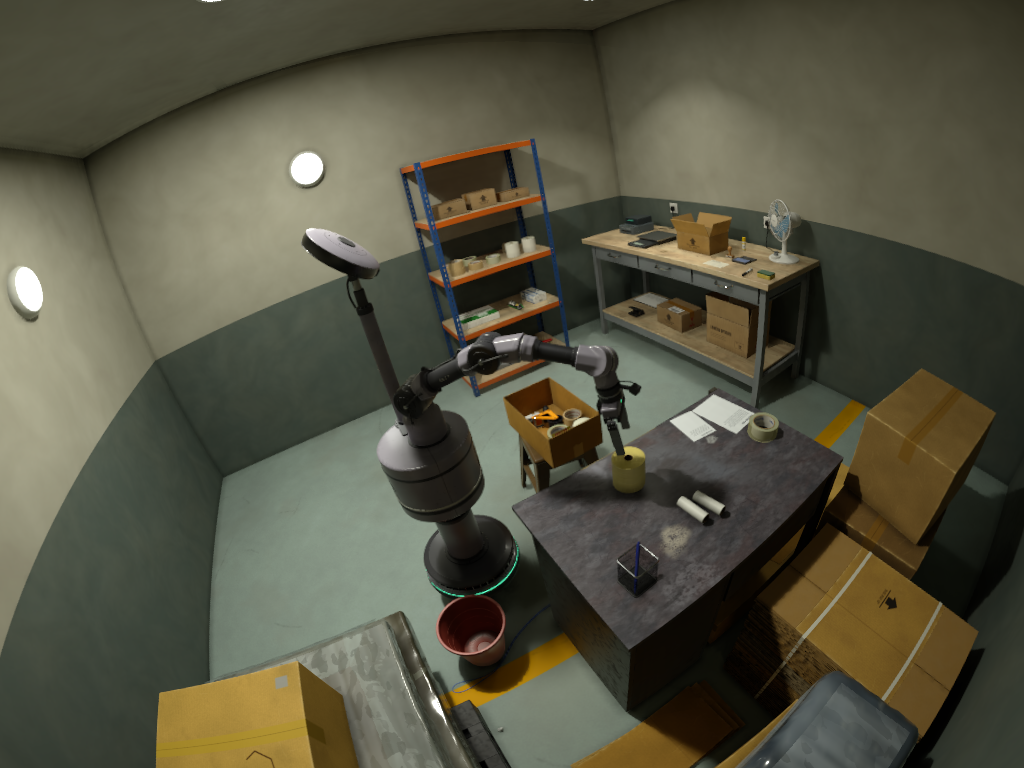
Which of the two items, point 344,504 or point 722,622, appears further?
point 344,504

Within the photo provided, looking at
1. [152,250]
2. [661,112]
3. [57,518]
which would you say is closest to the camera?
[57,518]

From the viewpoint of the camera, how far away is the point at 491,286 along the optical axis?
3586mm

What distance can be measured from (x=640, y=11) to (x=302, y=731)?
4.427 m

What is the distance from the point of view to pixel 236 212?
244.1 centimetres

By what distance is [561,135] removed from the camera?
330.5 cm

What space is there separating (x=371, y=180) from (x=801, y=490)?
312.2cm

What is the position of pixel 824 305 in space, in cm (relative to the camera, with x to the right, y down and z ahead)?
(209.8, -52.7, 237.5)

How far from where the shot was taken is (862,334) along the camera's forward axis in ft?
7.112

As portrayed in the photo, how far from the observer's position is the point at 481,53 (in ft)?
8.930

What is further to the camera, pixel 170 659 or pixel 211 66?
pixel 211 66

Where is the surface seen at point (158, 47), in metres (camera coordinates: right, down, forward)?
(-1.603, -1.526, 1.074)

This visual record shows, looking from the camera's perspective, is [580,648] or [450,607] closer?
[580,648]

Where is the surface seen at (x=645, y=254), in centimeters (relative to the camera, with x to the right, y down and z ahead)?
(94.2, -91.3, 288.8)

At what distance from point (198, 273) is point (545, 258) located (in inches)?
111.12

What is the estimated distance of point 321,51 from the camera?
2130 mm

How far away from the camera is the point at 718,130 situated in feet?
8.272

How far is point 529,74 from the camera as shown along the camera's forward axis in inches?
116.34

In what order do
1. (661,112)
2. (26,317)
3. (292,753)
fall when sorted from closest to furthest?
(292,753)
(26,317)
(661,112)

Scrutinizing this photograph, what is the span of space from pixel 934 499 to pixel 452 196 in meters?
3.388

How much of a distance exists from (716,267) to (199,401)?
3785 mm

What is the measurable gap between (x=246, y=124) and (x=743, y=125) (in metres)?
3.393

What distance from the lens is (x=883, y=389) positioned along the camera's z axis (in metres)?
2.128
